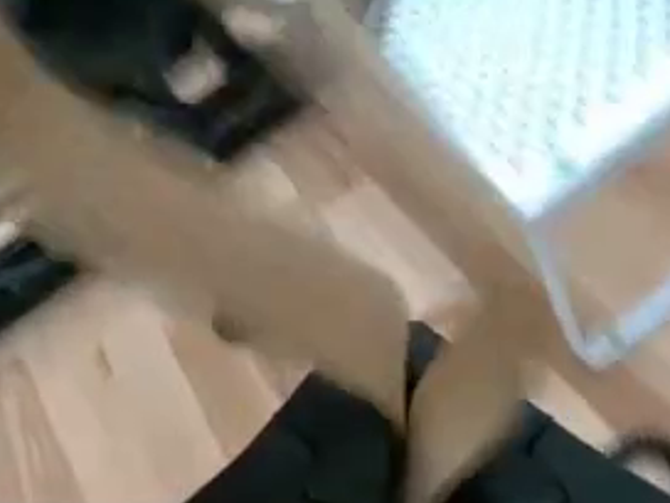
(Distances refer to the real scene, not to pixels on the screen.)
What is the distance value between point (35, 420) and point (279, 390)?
18.8 centimetres

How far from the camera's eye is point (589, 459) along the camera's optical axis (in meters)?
0.068

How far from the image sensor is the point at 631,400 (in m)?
0.392

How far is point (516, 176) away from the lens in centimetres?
31.9

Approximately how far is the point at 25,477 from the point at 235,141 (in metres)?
0.284

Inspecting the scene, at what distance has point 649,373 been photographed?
397 mm

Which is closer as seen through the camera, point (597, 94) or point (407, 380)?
point (407, 380)

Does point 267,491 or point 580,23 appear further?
point 580,23

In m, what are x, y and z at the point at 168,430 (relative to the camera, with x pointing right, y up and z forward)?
(-0.103, -0.110, 0.496)

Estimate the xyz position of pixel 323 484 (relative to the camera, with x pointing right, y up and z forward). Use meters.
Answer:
(-0.001, -0.018, 0.063)

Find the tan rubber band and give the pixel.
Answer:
[237,89]

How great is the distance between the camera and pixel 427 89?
0.370m

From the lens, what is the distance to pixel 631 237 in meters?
0.442

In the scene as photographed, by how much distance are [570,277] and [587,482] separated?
396 mm

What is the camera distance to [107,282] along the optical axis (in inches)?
23.70

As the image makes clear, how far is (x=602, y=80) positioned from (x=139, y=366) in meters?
0.352

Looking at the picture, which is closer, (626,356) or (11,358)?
(626,356)

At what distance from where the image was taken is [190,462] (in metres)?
0.476
